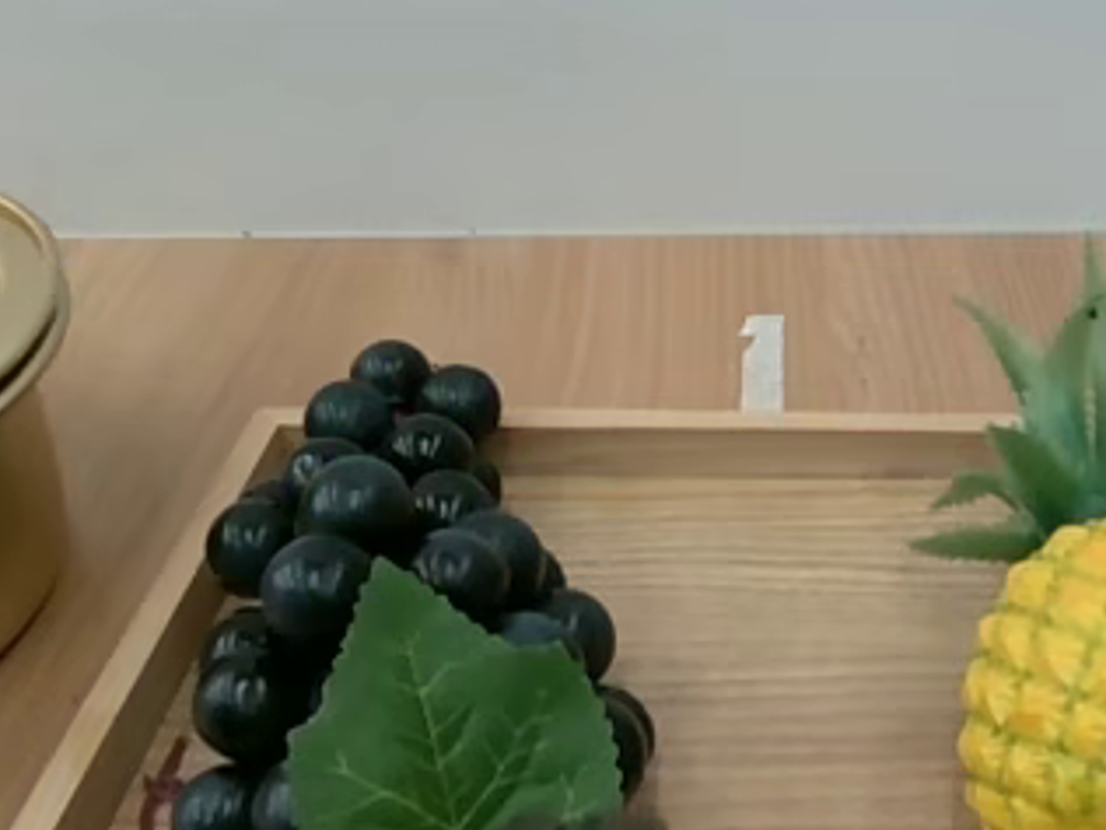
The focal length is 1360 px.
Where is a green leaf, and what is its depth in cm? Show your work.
Location: (453, 733)
Opposite edges: (296, 795), (557, 651)
Size in the image = √((557 − 296)² + (795 − 651)²) = 298 px
Real size ≈ 4.7 cm
Depth = focal length × real size ÷ size in the image = 1360 × 4.7 ÷ 298 = 21.4 cm
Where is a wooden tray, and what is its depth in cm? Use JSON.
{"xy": [792, 649], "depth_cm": 29.9}
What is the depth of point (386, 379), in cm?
33.2
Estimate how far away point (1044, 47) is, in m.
0.440
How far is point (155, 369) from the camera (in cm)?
41.8
